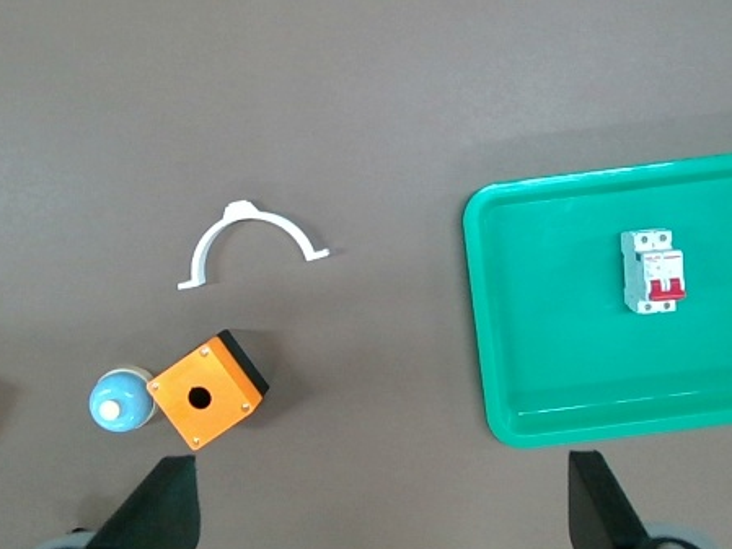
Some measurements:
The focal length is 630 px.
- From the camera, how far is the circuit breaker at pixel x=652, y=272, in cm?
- 54.7 centimetres
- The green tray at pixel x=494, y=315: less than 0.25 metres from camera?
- no
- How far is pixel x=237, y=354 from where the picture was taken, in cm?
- 64.2 centimetres
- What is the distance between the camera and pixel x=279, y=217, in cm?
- 62.2 centimetres
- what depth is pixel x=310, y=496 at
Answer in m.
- 0.680 metres
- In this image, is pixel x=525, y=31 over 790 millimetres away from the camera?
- no
